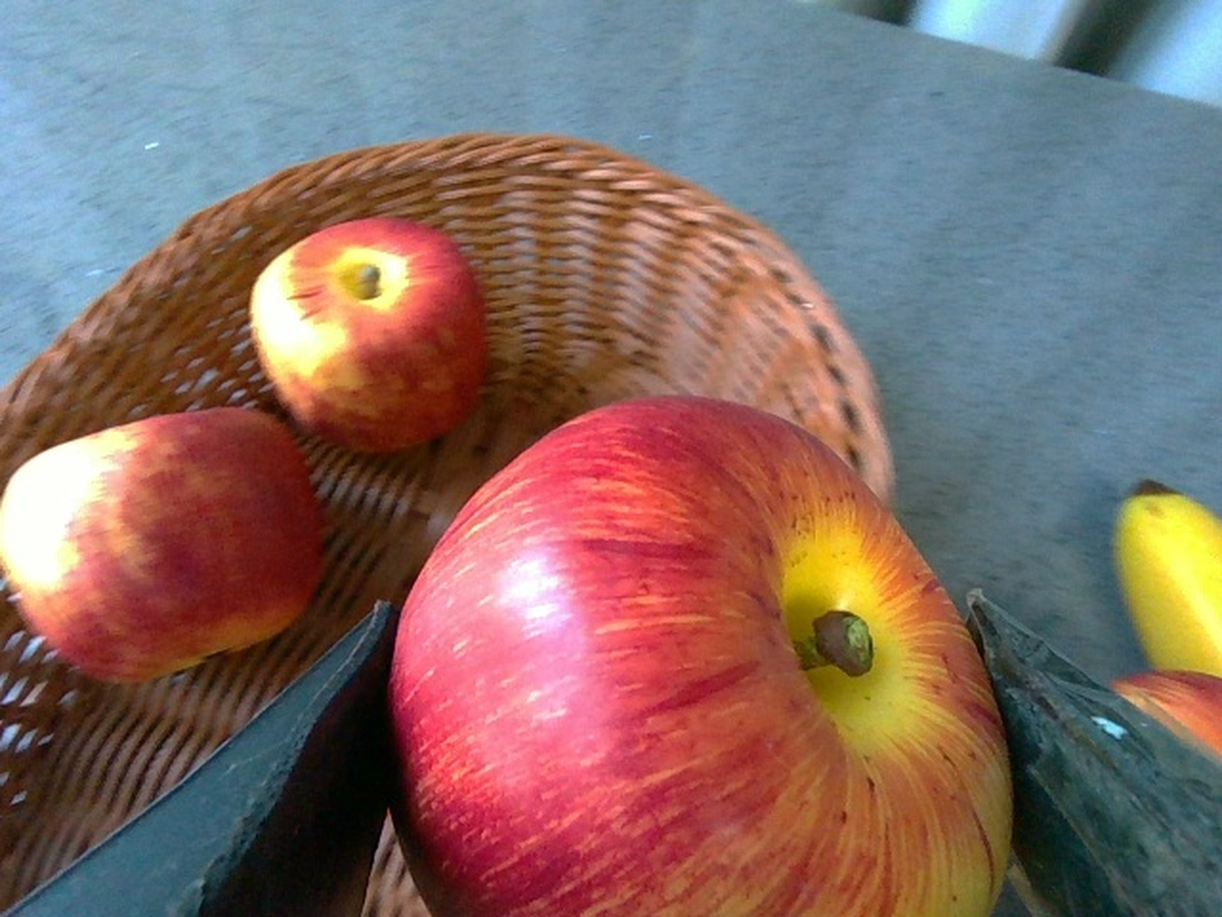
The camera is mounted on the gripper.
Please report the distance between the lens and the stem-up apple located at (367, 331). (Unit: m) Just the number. 0.214
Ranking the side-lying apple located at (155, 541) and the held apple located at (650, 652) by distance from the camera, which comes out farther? side-lying apple
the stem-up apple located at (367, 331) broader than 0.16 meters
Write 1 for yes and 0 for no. 0
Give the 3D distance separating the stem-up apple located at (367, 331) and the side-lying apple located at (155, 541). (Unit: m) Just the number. 0.078
